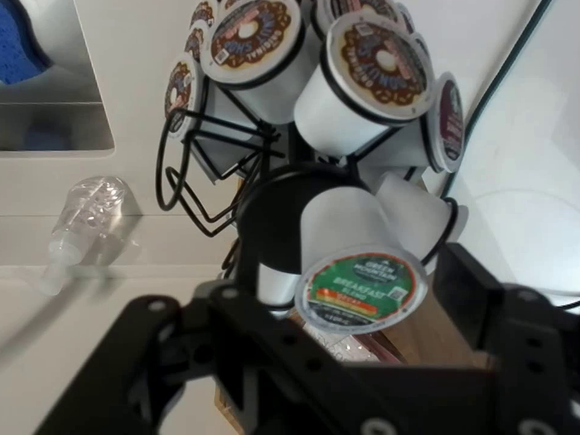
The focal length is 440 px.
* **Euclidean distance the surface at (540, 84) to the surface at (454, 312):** 47.8 centimeters.
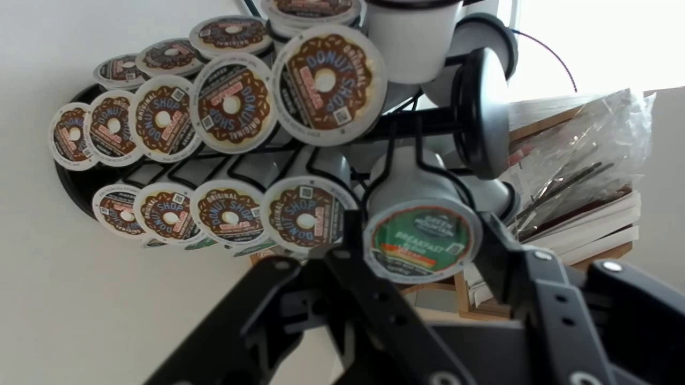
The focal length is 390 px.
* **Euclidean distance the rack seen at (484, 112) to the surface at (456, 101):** 1.3 centimeters.
